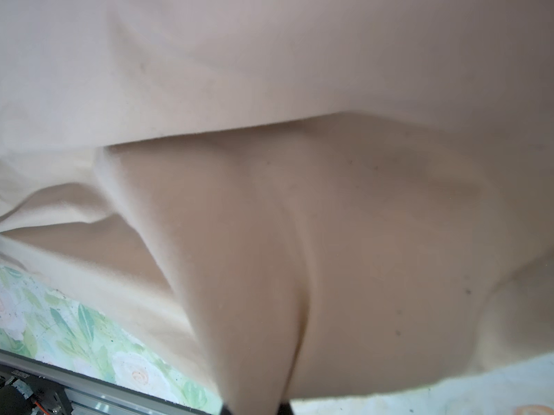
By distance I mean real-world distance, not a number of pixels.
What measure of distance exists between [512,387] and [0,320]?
1.997 ft

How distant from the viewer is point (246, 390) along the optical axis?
66 millimetres

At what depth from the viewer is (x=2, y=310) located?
0.31 meters

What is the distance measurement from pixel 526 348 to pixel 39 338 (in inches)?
20.31

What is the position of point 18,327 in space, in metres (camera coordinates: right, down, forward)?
(-0.393, 0.170, 0.309)

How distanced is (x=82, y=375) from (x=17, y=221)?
0.764 feet

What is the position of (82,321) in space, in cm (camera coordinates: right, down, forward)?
(-23.9, 13.1, 25.8)

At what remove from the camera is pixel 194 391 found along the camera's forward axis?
0.776 ft

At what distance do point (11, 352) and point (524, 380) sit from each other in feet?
2.12

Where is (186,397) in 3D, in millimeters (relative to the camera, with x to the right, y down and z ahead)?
(-102, 201, 244)

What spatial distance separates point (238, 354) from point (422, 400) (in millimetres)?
153

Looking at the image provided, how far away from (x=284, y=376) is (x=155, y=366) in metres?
0.22

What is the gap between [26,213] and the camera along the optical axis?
0.618 feet

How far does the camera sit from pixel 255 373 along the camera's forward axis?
0.07 m

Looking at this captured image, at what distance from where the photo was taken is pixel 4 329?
1.062 ft

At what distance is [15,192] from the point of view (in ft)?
0.64

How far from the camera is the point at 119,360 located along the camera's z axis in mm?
260

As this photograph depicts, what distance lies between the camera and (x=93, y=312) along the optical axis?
246 mm

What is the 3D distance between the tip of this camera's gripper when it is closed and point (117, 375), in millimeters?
303
